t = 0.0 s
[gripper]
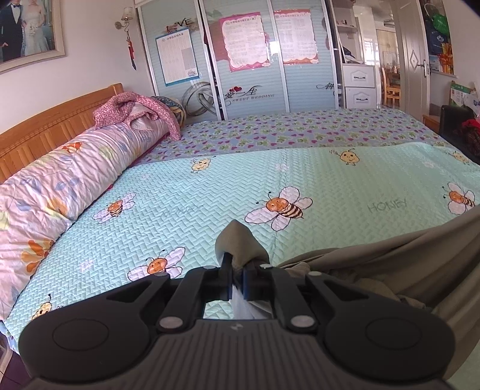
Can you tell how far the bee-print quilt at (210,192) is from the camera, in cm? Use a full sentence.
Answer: The estimated depth of the bee-print quilt at (210,192) from the camera is 69.0 cm.
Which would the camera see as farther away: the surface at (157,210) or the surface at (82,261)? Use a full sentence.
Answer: In terms of distance to the camera, between the surface at (157,210) and the surface at (82,261) the larger belongs to the surface at (157,210).
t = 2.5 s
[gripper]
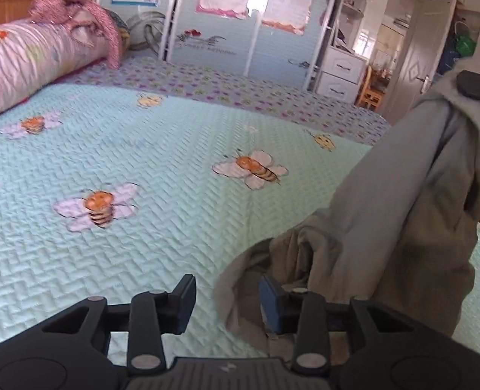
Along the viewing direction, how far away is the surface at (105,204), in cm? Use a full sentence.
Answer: By my estimate, the surface at (105,204) is 41.4 cm from the camera.
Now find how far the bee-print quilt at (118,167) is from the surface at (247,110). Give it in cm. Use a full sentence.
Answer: The real-world distance between the surface at (247,110) and the bee-print quilt at (118,167) is approximately 56.5 cm.
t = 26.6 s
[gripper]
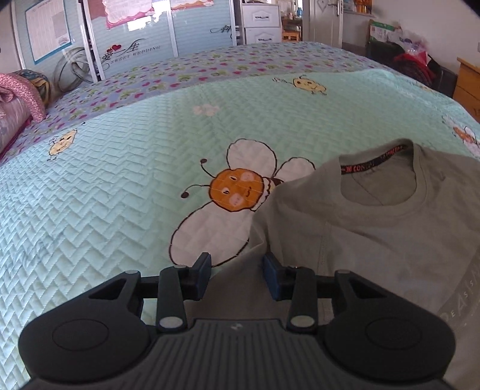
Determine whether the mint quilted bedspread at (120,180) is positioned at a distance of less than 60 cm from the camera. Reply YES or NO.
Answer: YES
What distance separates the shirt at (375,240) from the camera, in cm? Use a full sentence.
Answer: The distance between the camera and the shirt at (375,240) comes out to 15.8 cm.
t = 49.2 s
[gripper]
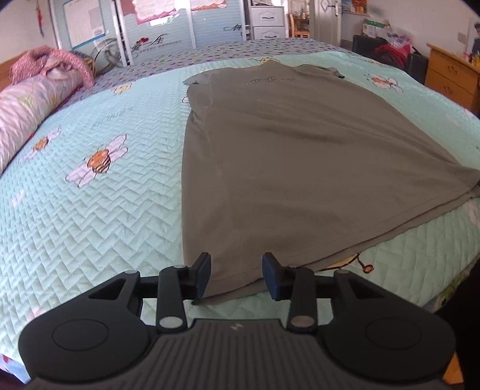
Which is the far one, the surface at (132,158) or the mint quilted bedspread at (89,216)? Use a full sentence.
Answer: As for the surface at (132,158) and the mint quilted bedspread at (89,216), the farther away is the surface at (132,158).
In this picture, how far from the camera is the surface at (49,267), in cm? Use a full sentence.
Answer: The distance between the lens and the surface at (49,267) is 19.4 cm.
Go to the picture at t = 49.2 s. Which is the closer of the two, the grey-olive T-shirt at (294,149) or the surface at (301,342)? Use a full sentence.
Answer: Of the surface at (301,342) and the grey-olive T-shirt at (294,149), the one nearer the lens is the surface at (301,342).
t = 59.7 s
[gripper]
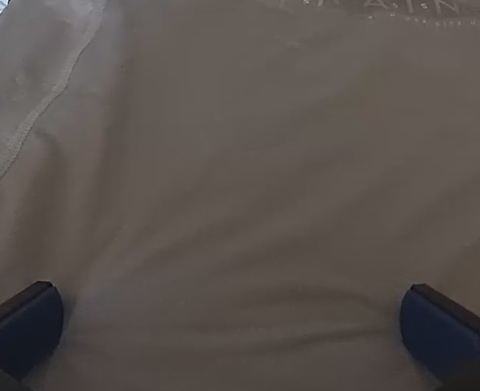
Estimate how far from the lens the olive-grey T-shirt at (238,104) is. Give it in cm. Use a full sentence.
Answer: The z-distance from the camera to the olive-grey T-shirt at (238,104) is 19.3 cm.
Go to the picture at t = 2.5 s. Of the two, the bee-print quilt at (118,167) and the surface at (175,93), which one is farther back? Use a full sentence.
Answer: Between the surface at (175,93) and the bee-print quilt at (118,167), the one that lies farther from the camera is the surface at (175,93).
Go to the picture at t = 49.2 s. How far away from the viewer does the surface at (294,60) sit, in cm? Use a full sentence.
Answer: From where the picture was taken, the surface at (294,60) is about 73.0 cm away.
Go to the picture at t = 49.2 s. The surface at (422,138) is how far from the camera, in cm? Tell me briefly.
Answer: The camera depth at the surface at (422,138) is 29.6 cm.
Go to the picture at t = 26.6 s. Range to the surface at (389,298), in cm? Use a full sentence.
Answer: From where the picture was taken, the surface at (389,298) is about 5.7 cm away.
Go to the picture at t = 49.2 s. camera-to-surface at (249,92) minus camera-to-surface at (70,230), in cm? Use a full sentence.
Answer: From the camera, the surface at (249,92) is more distant than the surface at (70,230) by 21.4 cm.
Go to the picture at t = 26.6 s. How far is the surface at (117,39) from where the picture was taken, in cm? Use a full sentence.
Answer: From the lens, the surface at (117,39) is about 128.9 cm away.
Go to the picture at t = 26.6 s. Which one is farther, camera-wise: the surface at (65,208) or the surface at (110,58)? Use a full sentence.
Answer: Between the surface at (65,208) and the surface at (110,58), the object deeper in the scene is the surface at (110,58).
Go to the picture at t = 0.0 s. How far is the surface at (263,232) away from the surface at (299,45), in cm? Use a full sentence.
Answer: The vector from the surface at (263,232) to the surface at (299,45) has a length of 218.0 cm.
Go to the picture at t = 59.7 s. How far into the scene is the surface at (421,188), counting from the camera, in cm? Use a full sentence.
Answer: By my estimate, the surface at (421,188) is 17.5 cm from the camera.
